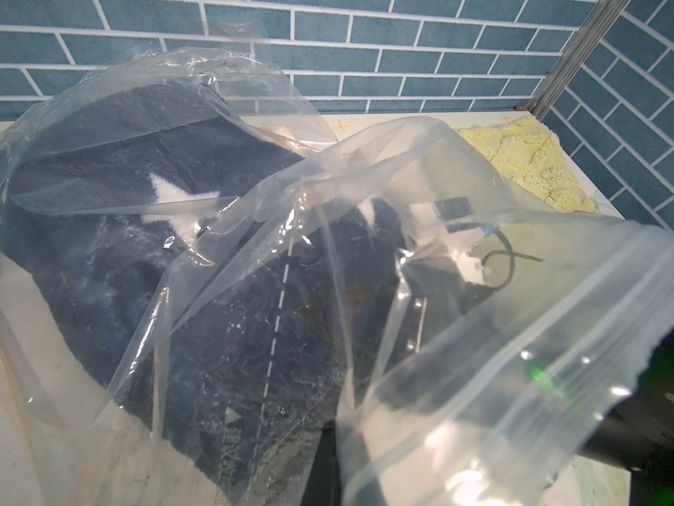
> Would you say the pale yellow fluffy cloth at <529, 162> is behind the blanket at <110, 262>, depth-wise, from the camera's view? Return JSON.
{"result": true}
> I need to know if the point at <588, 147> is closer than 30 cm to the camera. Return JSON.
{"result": false}
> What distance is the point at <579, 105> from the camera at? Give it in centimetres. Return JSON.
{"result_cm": 59.5}
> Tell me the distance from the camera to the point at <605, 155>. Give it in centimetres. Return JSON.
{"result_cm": 56.5}
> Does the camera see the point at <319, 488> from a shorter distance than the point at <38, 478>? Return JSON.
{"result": true}
